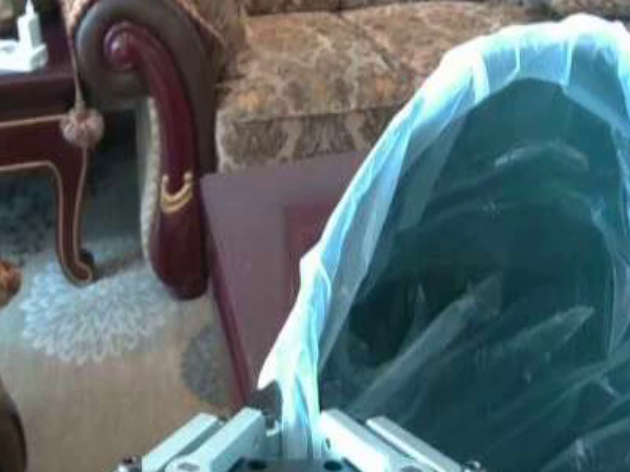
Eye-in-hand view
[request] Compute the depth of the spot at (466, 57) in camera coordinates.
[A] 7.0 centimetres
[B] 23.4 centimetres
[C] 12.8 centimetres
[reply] [B]
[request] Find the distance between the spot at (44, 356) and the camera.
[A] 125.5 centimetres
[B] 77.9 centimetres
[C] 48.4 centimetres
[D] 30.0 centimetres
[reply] [A]
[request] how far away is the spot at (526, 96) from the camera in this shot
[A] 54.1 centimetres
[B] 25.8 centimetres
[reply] [B]
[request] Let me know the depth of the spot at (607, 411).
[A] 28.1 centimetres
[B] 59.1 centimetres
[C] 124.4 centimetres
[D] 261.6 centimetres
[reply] [A]
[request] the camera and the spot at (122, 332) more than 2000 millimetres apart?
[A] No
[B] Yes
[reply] [A]
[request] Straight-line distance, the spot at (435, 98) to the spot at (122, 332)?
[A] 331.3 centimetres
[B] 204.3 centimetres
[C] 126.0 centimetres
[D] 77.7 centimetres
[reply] [C]
